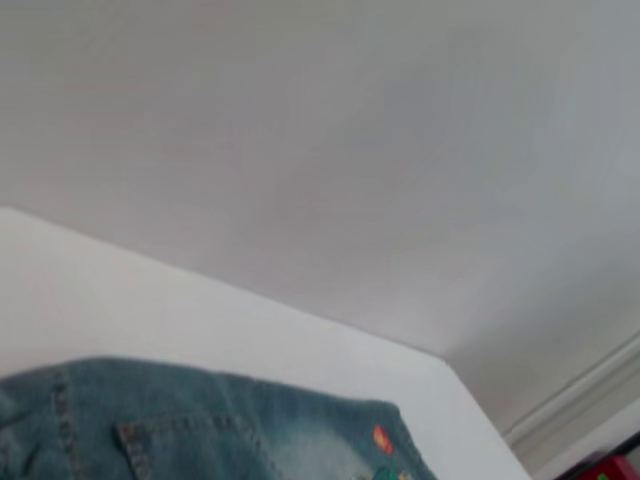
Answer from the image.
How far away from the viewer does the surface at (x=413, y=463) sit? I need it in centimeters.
59.7 centimeters.

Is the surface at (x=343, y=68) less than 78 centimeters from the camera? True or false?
True.

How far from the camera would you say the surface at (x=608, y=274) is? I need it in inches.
38.7 inches.

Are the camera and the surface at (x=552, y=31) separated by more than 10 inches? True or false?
True.

